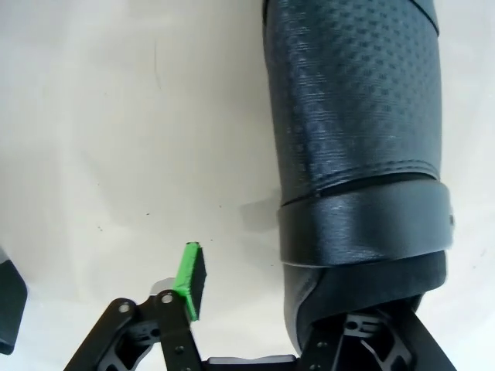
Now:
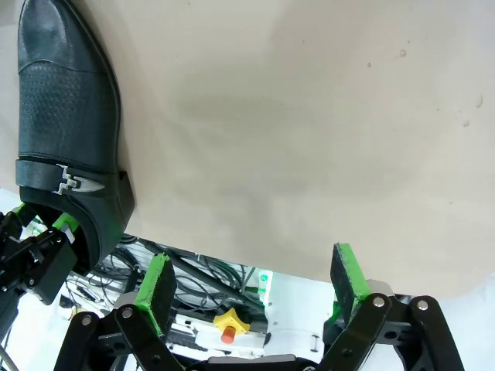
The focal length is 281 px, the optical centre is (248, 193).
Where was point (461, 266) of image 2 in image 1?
[476, 317]
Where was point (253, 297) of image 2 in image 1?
out of view
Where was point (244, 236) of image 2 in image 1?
out of view
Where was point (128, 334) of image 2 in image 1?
on the gripper
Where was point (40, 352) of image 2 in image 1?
out of view
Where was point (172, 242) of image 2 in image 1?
out of view
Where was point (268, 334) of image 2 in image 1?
out of view
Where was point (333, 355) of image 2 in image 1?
on the gripper
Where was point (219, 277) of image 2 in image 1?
out of view
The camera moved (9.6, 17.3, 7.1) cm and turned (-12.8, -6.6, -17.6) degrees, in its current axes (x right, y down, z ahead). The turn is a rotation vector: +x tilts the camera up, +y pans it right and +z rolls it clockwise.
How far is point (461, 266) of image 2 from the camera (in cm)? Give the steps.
In image 1: (476, 317)
Lens distortion: too large to triangulate
Depth by eye ≈ 28.9 cm
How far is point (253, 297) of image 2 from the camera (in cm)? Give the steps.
In image 1: out of view, so can't triangulate
Depth by eye ≈ 69.0 cm
